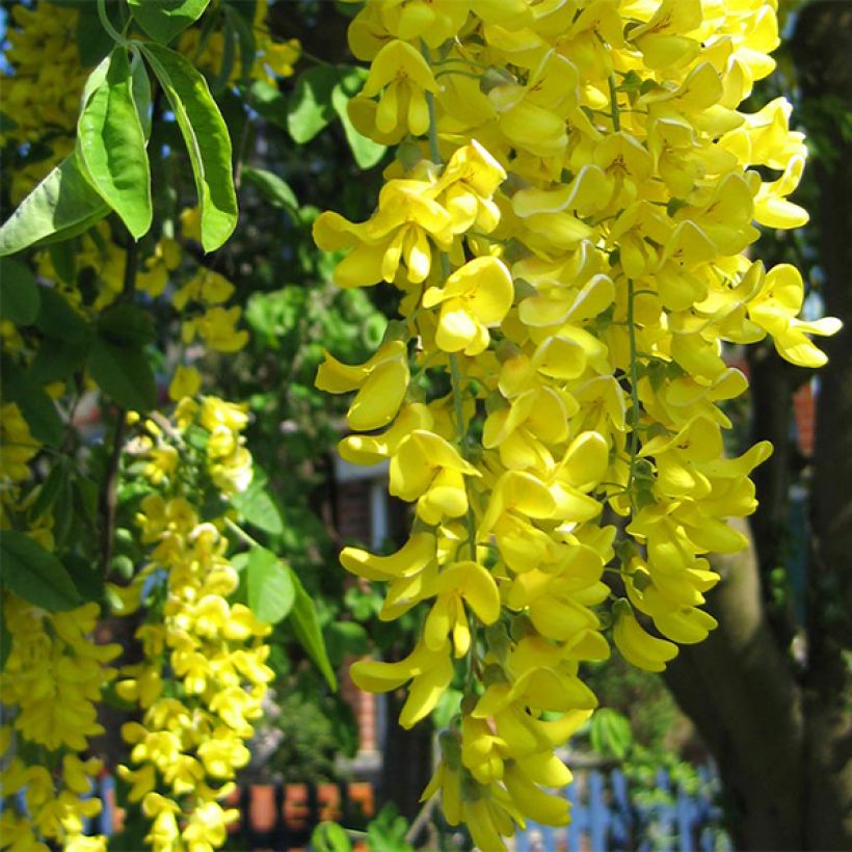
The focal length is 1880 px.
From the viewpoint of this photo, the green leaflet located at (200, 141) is 46 cm away.
